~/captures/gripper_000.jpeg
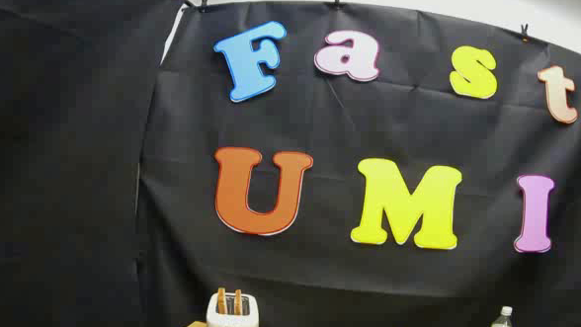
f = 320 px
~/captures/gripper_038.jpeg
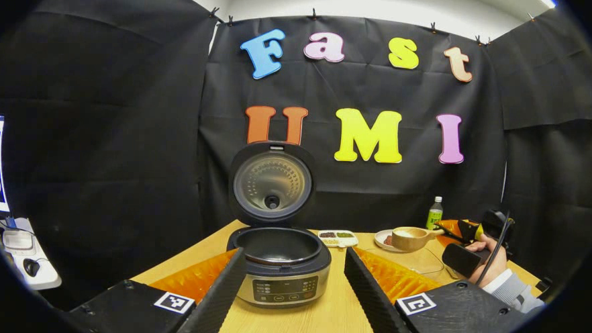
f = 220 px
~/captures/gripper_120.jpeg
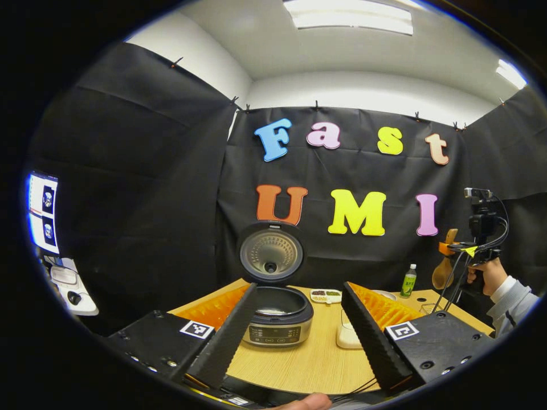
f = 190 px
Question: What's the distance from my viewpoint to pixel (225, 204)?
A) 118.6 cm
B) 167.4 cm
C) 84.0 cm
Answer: A) 118.6 cm

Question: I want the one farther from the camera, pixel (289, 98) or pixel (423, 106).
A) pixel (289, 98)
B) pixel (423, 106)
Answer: A) pixel (289, 98)

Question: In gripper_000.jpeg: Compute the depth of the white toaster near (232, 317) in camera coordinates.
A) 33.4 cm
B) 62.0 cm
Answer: B) 62.0 cm

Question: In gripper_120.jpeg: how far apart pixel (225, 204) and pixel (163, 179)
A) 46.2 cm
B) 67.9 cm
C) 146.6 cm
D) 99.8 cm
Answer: A) 46.2 cm

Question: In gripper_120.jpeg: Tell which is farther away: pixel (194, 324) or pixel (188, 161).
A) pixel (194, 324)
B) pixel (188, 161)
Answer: B) pixel (188, 161)

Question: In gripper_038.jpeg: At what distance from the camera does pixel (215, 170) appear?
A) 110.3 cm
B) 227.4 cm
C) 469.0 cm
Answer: A) 110.3 cm

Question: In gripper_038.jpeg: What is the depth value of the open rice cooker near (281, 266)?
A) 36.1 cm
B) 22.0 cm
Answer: A) 36.1 cm

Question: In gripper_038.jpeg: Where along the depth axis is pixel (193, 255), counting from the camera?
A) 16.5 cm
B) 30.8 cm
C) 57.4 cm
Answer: C) 57.4 cm

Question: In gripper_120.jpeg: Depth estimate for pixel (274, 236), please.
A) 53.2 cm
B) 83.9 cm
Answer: A) 53.2 cm

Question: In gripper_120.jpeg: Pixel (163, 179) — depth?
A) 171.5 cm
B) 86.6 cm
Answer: B) 86.6 cm

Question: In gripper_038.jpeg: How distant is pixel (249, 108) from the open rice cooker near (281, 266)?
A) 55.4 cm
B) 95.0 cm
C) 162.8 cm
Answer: B) 95.0 cm

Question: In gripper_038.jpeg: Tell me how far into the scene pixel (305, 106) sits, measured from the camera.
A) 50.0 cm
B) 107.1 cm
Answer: B) 107.1 cm

